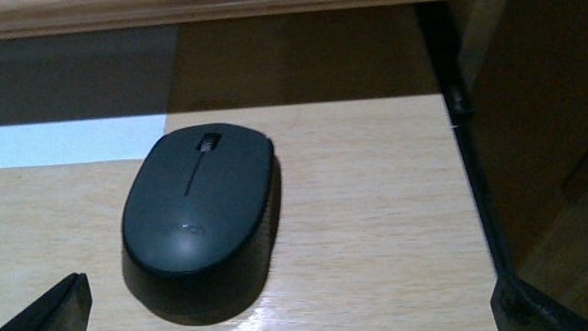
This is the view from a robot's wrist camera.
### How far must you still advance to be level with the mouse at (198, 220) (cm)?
~8.1 cm.

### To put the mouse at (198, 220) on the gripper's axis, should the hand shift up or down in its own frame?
Down.

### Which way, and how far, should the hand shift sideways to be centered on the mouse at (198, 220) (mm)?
23 mm to the left.

